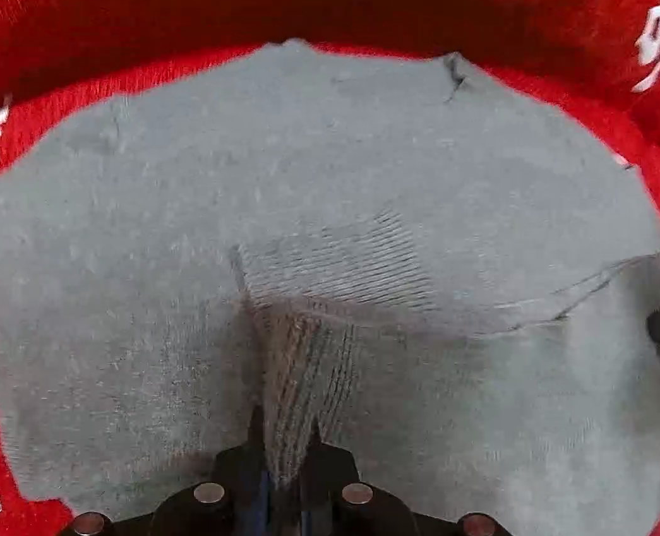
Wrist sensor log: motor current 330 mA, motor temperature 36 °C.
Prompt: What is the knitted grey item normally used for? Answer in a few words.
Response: Wearing as clothing

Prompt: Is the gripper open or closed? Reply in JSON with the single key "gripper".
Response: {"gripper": "closed"}

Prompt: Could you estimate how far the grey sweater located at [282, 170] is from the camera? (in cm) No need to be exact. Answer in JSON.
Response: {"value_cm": 19}

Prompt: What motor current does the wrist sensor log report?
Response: The log reports a motor current of 330 mA.

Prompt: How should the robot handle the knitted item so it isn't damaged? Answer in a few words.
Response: Grip gently, avoid stretching or snagging

